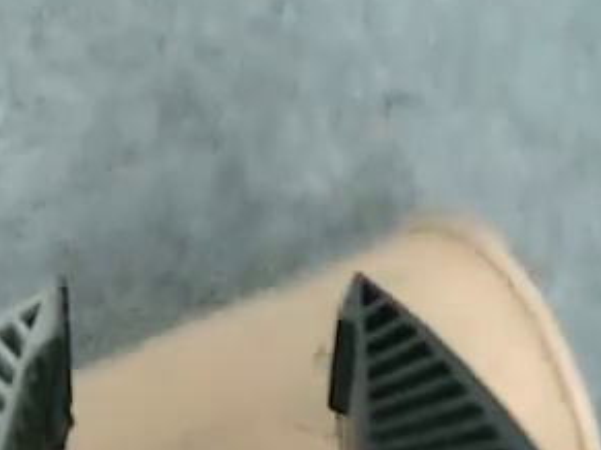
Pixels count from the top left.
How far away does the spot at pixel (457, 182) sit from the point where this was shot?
26.3 centimetres
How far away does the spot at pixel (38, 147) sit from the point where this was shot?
23.4 centimetres
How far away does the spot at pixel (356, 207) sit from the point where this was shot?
25.1 centimetres
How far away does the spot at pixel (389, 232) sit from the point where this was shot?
24.9 centimetres
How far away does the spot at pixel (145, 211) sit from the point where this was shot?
23.4 centimetres
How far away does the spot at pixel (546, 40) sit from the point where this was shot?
29.8 centimetres
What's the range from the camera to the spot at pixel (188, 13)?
26.6 centimetres
